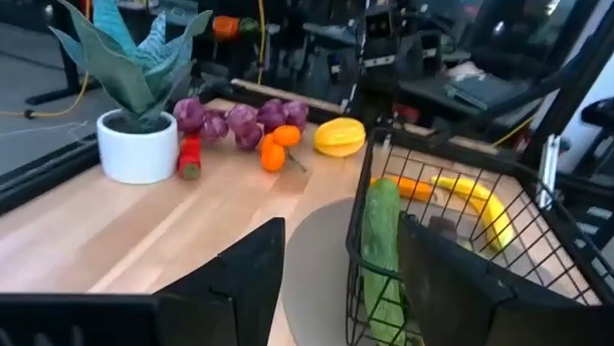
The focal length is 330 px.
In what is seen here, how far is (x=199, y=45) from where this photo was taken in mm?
2327

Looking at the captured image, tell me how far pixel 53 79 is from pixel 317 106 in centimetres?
322.9

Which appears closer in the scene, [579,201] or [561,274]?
[561,274]

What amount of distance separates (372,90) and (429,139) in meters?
0.16

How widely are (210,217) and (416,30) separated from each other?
1.404 feet

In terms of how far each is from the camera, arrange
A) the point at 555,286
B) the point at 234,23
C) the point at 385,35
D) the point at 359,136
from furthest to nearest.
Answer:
the point at 234,23, the point at 359,136, the point at 385,35, the point at 555,286

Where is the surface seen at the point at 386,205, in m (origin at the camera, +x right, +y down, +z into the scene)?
(0.079, 0.033, 0.324)

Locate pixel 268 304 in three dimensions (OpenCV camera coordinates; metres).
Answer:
(-0.010, 0.034, 0.083)

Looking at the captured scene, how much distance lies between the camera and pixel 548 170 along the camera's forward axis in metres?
0.61

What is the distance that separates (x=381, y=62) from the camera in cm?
52.9

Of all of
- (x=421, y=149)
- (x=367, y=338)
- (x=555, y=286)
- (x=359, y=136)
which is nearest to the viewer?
(x=367, y=338)

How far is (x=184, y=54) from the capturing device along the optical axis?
393 millimetres

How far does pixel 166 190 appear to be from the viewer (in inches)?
17.72

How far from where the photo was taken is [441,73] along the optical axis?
3.731 feet

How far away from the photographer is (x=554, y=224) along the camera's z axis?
53.0 centimetres

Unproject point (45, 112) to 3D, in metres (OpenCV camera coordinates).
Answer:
(-1.959, -0.455, 2.459)

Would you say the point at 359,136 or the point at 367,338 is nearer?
the point at 367,338

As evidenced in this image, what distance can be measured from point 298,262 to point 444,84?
883mm

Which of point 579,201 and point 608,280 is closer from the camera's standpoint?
point 608,280

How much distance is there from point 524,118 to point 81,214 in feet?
3.13

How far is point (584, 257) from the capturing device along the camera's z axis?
1.506 ft

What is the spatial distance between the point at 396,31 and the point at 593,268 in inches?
17.75

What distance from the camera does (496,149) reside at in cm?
75.4
